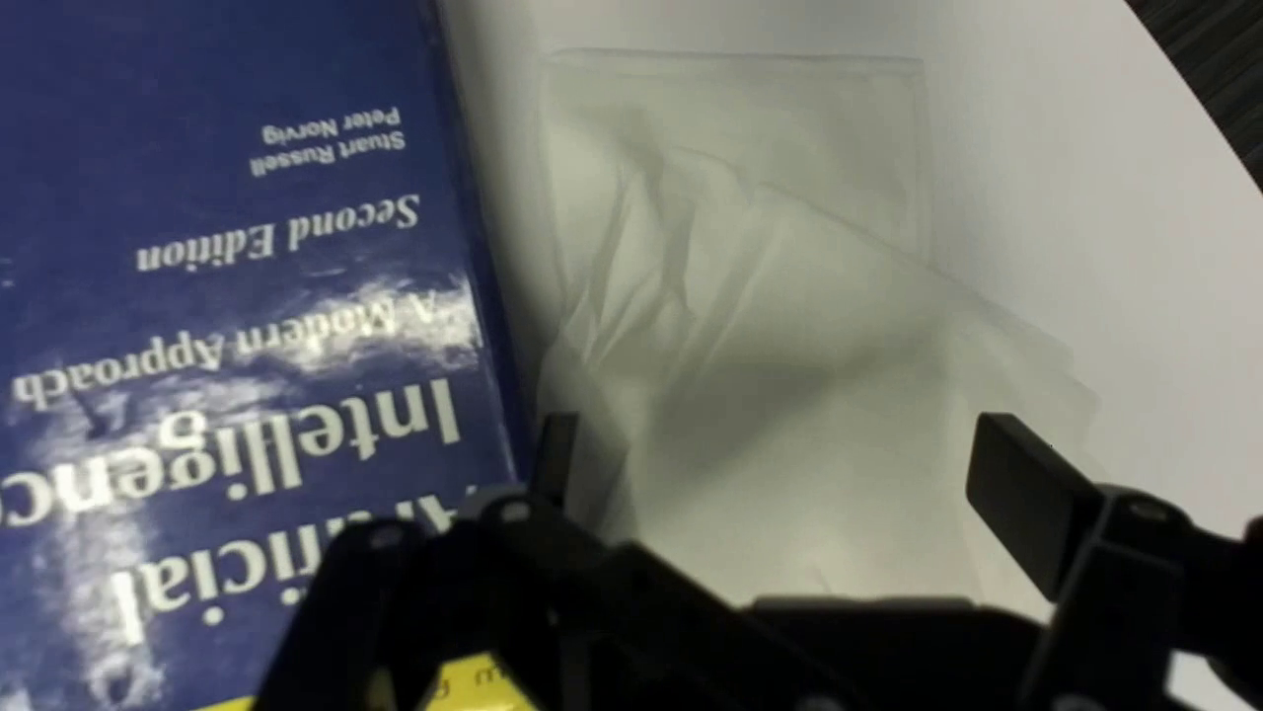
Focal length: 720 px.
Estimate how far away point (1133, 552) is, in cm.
9.7
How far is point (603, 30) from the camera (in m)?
0.221
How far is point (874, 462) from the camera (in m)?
0.231
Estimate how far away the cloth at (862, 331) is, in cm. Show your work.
Real span ~ 16.4 cm
Endpoints: (555, 324), (1050, 336)
Apparent span = sqrt((1050 - 555)**2 + (336 - 324)**2) = 495 px
Depth = focal length * real span / apparent span = 720 * 16.4 / 495 = 23.9 cm
